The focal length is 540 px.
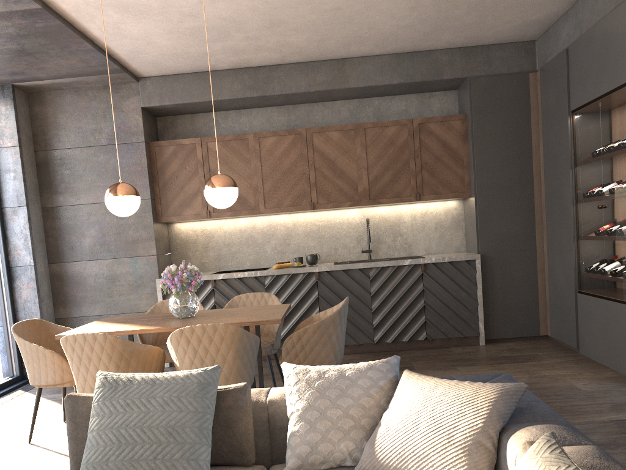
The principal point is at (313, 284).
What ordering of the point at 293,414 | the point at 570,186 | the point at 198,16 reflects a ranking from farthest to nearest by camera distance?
the point at 570,186
the point at 198,16
the point at 293,414

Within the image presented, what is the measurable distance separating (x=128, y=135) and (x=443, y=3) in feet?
11.0

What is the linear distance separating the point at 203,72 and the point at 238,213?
4.88 feet

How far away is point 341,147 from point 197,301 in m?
2.73

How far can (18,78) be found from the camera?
521 centimetres

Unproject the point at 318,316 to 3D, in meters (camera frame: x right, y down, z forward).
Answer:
(0.04, 0.24, 4.00)

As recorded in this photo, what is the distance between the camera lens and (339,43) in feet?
16.7

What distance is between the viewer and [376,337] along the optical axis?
569 cm

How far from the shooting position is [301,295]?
5681mm

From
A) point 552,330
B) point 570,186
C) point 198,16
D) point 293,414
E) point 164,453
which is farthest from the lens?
point 552,330

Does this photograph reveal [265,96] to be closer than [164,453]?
No

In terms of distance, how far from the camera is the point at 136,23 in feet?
14.0

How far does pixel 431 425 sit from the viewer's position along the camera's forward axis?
1874 mm

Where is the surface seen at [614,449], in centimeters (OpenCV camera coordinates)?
(163, 89, 292)

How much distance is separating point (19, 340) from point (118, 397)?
6.44ft

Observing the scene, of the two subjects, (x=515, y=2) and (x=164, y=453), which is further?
(x=515, y=2)

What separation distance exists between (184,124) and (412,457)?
5.23 meters

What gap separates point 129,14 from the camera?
162 inches

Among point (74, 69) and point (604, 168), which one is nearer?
point (604, 168)

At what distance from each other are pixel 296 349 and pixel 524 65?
3.96 metres

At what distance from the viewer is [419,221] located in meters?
6.13

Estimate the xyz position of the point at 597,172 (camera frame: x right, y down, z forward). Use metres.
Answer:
(2.33, -0.92, 4.43)

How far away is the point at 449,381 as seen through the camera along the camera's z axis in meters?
2.04
